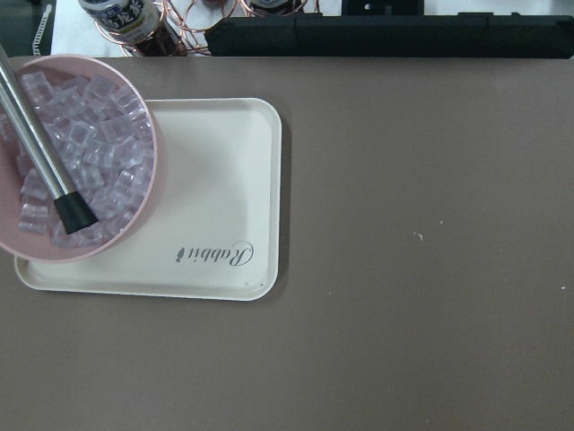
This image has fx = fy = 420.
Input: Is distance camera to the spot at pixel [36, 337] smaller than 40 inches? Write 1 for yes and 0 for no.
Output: 1
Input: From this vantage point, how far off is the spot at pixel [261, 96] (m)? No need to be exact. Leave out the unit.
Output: 0.46
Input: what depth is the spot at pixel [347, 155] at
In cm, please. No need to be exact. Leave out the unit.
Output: 45
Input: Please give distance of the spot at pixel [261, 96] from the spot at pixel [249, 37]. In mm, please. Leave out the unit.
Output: 62
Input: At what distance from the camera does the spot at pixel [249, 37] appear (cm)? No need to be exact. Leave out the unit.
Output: 45
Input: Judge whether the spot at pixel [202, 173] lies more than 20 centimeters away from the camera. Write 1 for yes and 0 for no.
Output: 1
